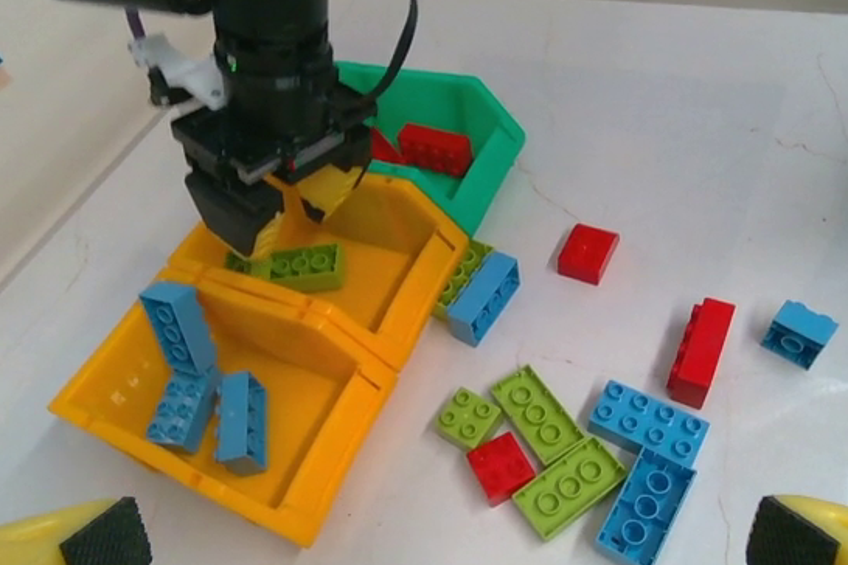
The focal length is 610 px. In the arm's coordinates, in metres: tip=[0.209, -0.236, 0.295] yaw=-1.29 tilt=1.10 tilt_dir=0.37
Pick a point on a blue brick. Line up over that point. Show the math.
Blue brick: at (634, 534)
Where the gripper would land: below the picture
Error right in the picture: about 0.059 m
Error up in the picture: about 0.072 m
Picture right, in the arm's axes = (cos(yaw), sin(yaw)) = (cos(-1.29), sin(-1.29)) = (0.277, -0.961)
Picture up, in the arm's axes = (-sin(yaw), cos(yaw)) = (0.961, 0.277)
Move = error right * picture right + error up * picture up = 0.059 * (0.277, -0.961) + 0.072 * (0.961, 0.277) = (0.086, -0.037) m
Target = tip + move = (0.209, -0.236) + (0.086, -0.037) = (0.295, -0.273) m
Length of the move = sqrt(0.086^2 + (-0.037)^2) = 0.094 m
Lined up before the move (within 0.02 m)? 0.094 >= 0.02, so no
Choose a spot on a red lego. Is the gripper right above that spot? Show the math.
Red lego: at (691, 373)
Where the gripper would land: below the picture
Error right in the picture: about 0.108 m
Error up in the picture: about 0.159 m
Picture right, in the arm's axes = (cos(yaw), sin(yaw)) = (cos(-1.29), sin(-1.29)) = (0.277, -0.961)
Picture up, in the arm's axes = (-sin(yaw), cos(yaw)) = (0.961, 0.277)
Move = error right * picture right + error up * picture up = 0.108 * (0.277, -0.961) + 0.159 * (0.961, 0.277) = (0.183, -0.060) m
Target = tip + move = (0.209, -0.236) + (0.183, -0.060) = (0.392, -0.296) m
Length of the move = sqrt(0.183^2 + (-0.060)^2) = 0.193 m
Lined up (within 0.02 m)? 0.193 >= 0.02, so no
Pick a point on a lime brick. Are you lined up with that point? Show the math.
Lime brick: at (589, 472)
Where the gripper would land: below the picture
Error right in the picture: about 0.041 m
Error up in the picture: about 0.111 m
Picture right, in the arm's axes = (cos(yaw), sin(yaw)) = (cos(-1.29), sin(-1.29)) = (0.277, -0.961)
Picture up, in the arm's axes = (-sin(yaw), cos(yaw)) = (0.961, 0.277)
Move = error right * picture right + error up * picture up = 0.041 * (0.277, -0.961) + 0.111 * (0.961, 0.277) = (0.118, -0.009) m
Target = tip + move = (0.209, -0.236) + (0.118, -0.009) = (0.327, -0.245) m
Length of the move = sqrt(0.118^2 + (-0.009)^2) = 0.118 m
Lined up (within 0.02 m)? 0.118 >= 0.02, so no
